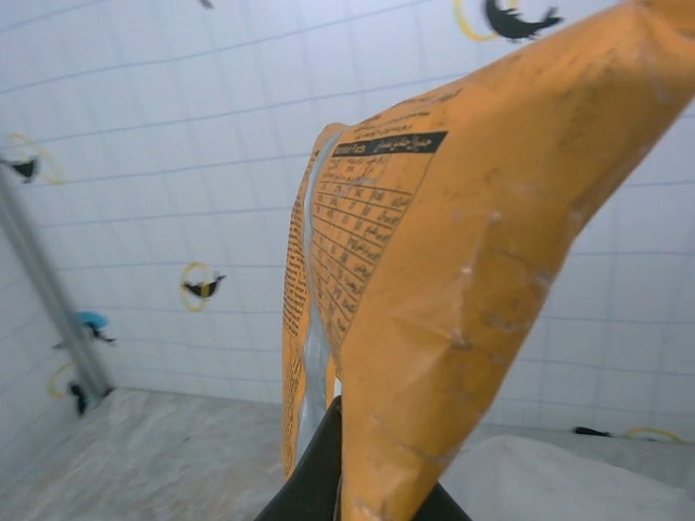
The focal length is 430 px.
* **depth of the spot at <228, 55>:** 21 inches.
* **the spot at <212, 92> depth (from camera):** 23 inches.
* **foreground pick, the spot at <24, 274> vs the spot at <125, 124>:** The spot at <125, 124>.
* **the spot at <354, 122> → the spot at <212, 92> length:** 8 inches.
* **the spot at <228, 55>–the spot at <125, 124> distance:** 8 inches.
